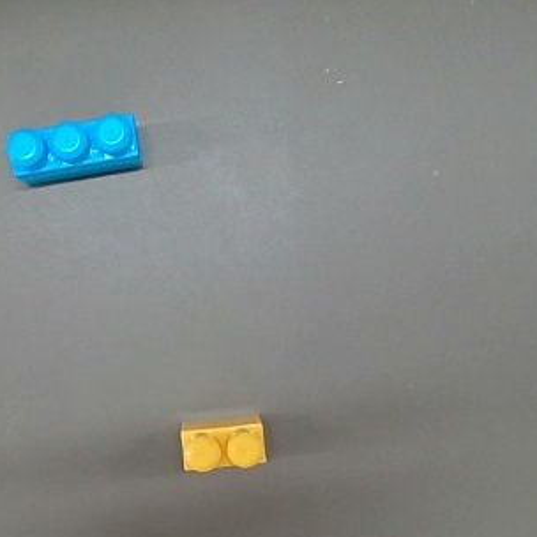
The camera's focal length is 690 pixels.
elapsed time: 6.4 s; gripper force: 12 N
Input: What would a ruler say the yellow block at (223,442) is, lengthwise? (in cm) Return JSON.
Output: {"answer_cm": 6.3}
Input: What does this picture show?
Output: Two plastic toy building bricks, a blue one with three studs and a yellow one with two studs, lie apart on a plain grey surface.
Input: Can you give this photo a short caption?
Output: Two toy bricks on grey
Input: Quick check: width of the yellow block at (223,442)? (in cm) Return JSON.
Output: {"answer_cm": 3.8}
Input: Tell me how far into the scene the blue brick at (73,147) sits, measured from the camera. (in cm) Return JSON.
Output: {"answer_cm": 49.1}
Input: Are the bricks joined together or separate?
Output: Separate
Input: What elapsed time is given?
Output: 6.4 s
